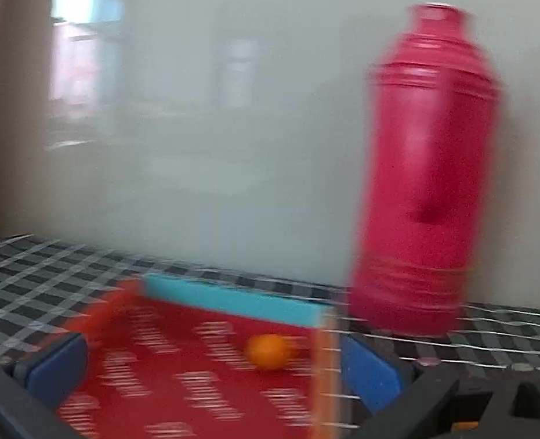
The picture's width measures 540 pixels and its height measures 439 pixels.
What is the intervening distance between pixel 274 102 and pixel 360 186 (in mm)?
157

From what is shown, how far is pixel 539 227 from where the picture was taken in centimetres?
54.3

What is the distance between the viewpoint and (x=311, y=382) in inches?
12.91

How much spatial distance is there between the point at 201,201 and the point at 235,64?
0.19 meters

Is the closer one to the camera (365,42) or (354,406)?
(354,406)

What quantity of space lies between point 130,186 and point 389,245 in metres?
0.37

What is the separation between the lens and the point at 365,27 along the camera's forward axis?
1.731 feet

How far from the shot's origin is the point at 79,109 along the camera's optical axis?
58.4 centimetres

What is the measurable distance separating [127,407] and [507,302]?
1.775 feet

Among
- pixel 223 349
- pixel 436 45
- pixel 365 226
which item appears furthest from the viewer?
pixel 365 226

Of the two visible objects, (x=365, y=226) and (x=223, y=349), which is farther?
(x=365, y=226)

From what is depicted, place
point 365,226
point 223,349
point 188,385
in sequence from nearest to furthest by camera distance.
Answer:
point 188,385, point 223,349, point 365,226

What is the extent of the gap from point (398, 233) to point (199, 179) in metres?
0.28

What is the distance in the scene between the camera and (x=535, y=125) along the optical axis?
0.52m

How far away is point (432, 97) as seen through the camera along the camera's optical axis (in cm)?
38.1

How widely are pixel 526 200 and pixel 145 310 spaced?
520 millimetres

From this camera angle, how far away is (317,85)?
0.55 m

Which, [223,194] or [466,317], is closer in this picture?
[466,317]

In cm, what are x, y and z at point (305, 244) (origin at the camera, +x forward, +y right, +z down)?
(58.1, 4.8, 3.3)

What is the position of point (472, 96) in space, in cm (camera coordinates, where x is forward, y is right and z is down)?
(38.8, 20.5, -12.3)

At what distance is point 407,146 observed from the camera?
40.6cm

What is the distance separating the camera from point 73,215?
2.002 feet

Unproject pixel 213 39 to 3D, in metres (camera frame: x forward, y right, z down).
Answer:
(0.550, -0.072, -0.246)
